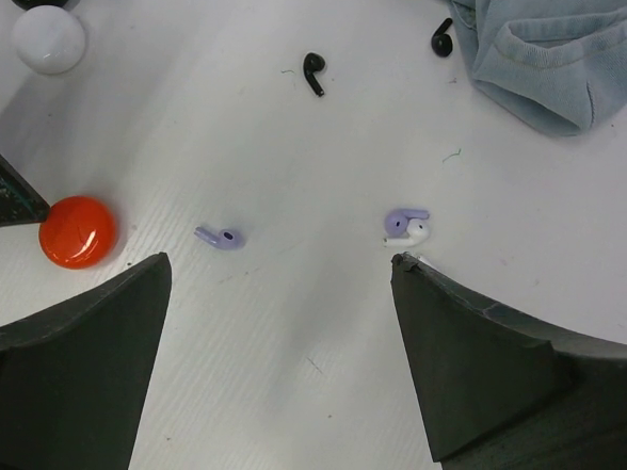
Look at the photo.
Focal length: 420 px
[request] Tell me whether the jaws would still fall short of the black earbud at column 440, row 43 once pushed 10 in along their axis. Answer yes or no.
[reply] No
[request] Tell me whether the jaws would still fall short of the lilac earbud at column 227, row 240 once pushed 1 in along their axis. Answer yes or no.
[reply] Yes
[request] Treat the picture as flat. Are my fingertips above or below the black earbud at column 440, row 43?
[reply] The fingertips appear below the black earbud at column 440, row 43 in the picture.
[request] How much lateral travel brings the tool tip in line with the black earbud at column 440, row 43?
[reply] Around 11.8 cm to the right.
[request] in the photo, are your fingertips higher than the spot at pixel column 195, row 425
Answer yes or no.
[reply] Yes.
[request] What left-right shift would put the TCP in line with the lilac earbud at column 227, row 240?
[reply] Close to 3.6 cm to the left.
